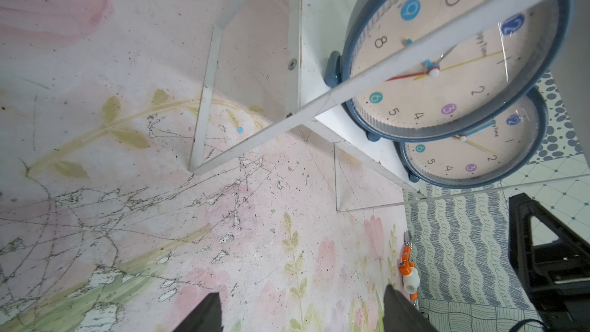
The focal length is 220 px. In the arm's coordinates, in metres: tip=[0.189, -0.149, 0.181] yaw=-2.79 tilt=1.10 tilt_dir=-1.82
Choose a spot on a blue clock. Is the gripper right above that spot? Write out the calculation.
Blue clock: at (443, 99)
Going straight down, the gripper lands at: (167, 286)
Offset right in the picture: about 0.091 m
Offset up in the picture: about 0.125 m
Picture right, in the arm's axes = (cos(yaw), sin(yaw)) = (cos(-2.79), sin(-2.79)) = (-0.939, -0.344)
Picture up, in the arm's axes = (-sin(yaw), cos(yaw)) = (0.344, -0.939)
Move = offset right * picture right + offset up * picture up = 0.091 * (-0.939, -0.344) + 0.125 * (0.344, -0.939) = (-0.042, -0.149) m
Goal = tip + move = (0.189, -0.149) + (-0.042, -0.149) = (0.147, -0.298) m
Distance to move = sqrt((-0.042)^2 + (-0.149)^2) = 0.155 m
Lined up (within 0.02 m)? 0.155 >= 0.02, so no
